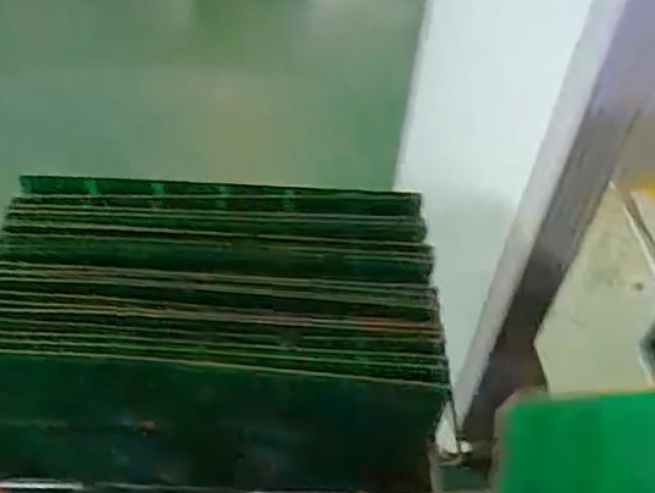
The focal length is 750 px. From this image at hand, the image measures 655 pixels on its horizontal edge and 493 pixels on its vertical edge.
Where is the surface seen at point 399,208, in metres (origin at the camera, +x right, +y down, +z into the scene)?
(0.097, -0.052, 1.009)

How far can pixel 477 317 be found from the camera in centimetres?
135.6

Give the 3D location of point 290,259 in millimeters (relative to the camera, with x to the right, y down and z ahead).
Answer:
(-48, 17, 982)

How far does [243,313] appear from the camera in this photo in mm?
907

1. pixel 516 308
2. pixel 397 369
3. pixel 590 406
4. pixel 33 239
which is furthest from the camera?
pixel 516 308

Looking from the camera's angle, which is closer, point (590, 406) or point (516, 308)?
point (590, 406)

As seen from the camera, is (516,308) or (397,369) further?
(516,308)

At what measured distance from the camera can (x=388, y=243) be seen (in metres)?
0.984

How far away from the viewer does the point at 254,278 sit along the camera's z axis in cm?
94.1

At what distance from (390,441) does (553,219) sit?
0.426 metres

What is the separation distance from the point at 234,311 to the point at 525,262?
0.549 meters

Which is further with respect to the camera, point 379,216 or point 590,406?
point 379,216

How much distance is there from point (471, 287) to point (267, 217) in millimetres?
513

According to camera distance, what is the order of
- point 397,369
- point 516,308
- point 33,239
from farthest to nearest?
point 516,308 → point 33,239 → point 397,369

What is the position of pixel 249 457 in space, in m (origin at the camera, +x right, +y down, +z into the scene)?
(-0.103, 0.277, 0.996)

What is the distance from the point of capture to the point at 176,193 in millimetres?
1020

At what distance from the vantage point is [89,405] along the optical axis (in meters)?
0.997

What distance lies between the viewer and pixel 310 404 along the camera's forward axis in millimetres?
997

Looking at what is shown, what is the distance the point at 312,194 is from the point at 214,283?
0.205 m

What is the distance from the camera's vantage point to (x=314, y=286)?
946mm

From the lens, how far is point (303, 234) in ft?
3.279

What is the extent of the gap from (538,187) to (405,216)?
0.269m

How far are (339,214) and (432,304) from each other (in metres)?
0.188
